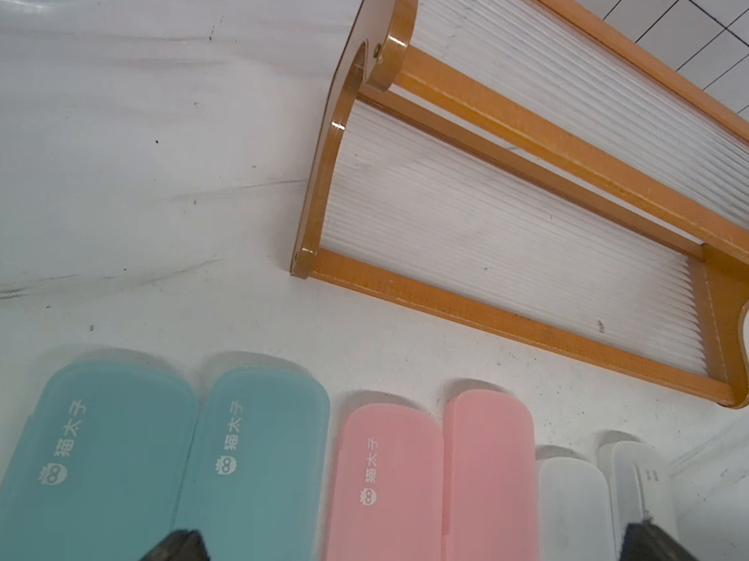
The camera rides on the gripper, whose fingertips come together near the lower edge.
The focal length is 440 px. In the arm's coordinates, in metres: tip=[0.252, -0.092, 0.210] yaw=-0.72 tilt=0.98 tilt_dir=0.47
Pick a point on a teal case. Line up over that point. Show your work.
Teal case: at (255, 463)
Going straight down, the gripper lands at: (241, 518)
Offset right in the image ≈ 0.004 m
Offset up in the image ≈ 0.026 m
Image right, in the arm's axes = (cos(yaw), sin(yaw)) = (cos(-0.72), sin(-0.72)) = (0.752, -0.659)
Image up, in the arm's axes = (-sin(yaw), cos(yaw)) = (0.659, 0.752)
Move = offset right · image right + offset up · image up = 0.004 · (0.752, -0.659) + 0.026 · (0.659, 0.752) = (0.020, 0.017) m
New position = tip + move = (0.252, -0.092) + (0.020, 0.017) = (0.272, -0.075) m
Distance to move = √(0.020² + 0.017²) = 0.026 m
Lined up already (within 0.02 m)? 0.026 ≥ 0.02, so no
